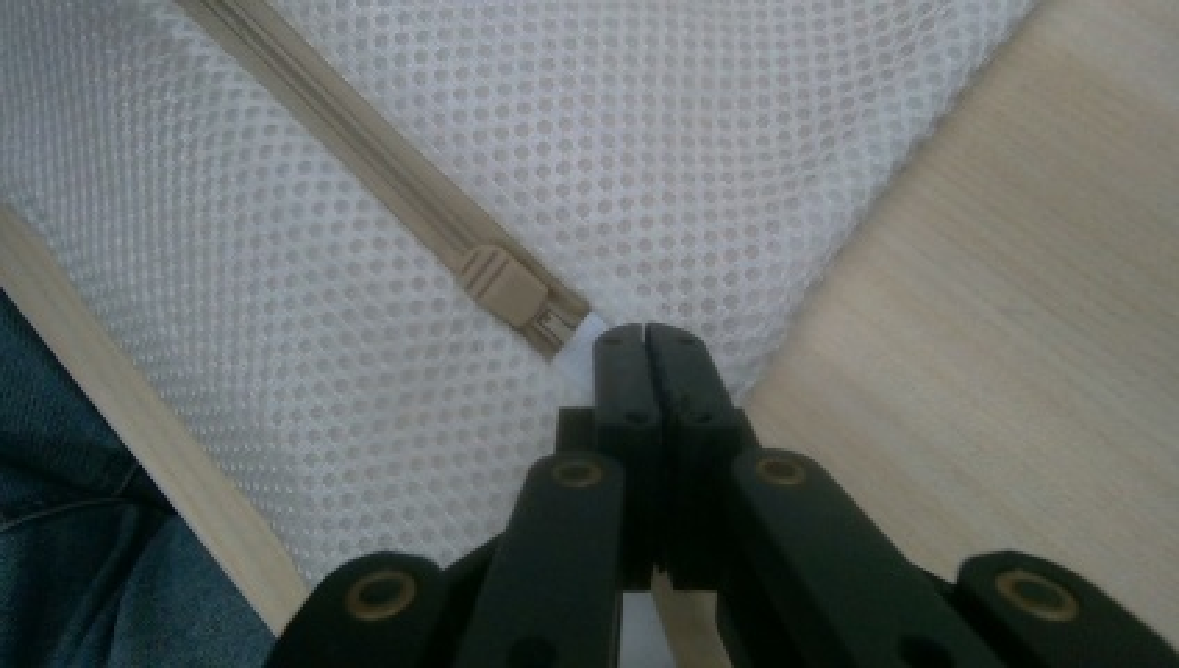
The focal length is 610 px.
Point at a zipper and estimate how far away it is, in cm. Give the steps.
Location: (510, 285)
Opposite edges: (362, 183), (402, 140)
Apparent size = √((402 − 362)² + (183 − 140)²) = 59 px
Actual size ≈ 1.2 cm
Distance = focal length × actual size ÷ apparent size = 610 × 1.2 ÷ 59 = 12.4 cm
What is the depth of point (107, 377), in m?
0.133
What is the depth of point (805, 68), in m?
0.124
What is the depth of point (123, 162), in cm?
13.1
